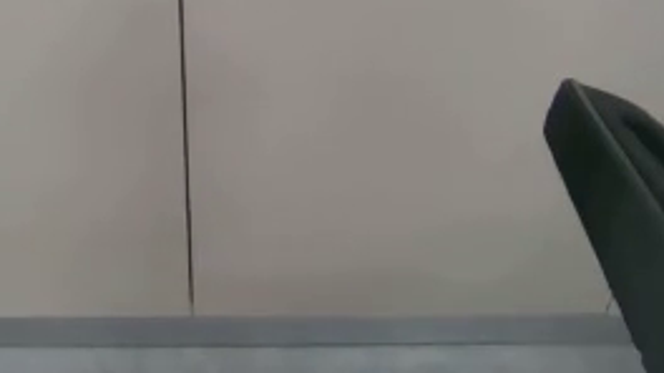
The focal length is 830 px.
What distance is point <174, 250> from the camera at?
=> Approx. 74.0 cm.
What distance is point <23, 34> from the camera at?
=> Approx. 57.6 cm.
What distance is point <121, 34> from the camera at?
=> Approx. 58.8 cm.
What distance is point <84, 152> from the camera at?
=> Approx. 65.4 cm.
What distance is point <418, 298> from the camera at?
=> Approx. 81.6 cm.
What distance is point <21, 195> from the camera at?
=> Approx. 67.5 cm.
